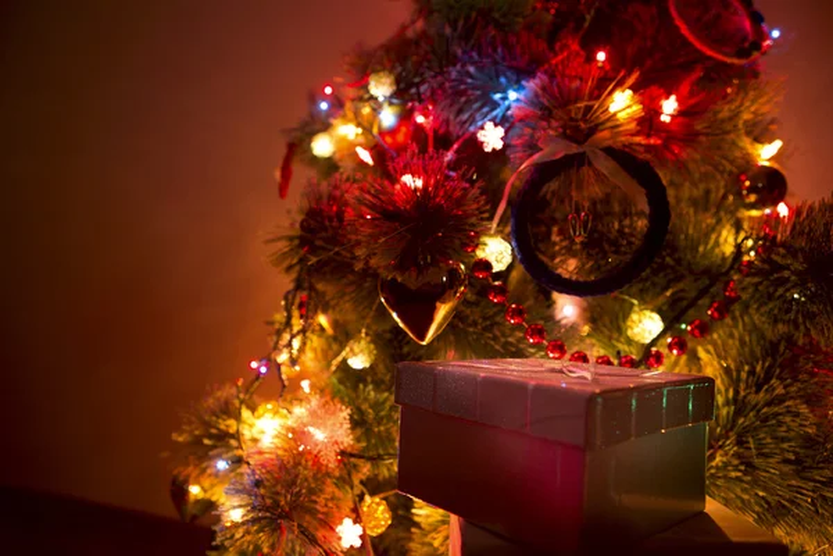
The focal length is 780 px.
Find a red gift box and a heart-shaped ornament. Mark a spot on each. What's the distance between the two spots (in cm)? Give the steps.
Red gift box: pixel (554, 446), depth ~ 47.9 cm
Heart-shaped ornament: pixel (424, 302), depth ~ 58.5 cm
Difference across the image ~ 11.7 cm
Depth difference = 58.5 - 47.9 = 10.6 cm
Total distance = sqrt(difference across the image**2 + depth difference**2) = sqrt(11.7**2 + 10.6**2) = 15.8 cm
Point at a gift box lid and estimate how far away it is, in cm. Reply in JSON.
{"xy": [557, 398], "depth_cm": 47.5}
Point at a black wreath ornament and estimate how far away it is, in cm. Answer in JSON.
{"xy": [624, 270], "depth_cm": 61.5}
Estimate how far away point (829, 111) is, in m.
0.787
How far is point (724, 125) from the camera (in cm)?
67.0
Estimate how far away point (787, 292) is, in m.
0.589
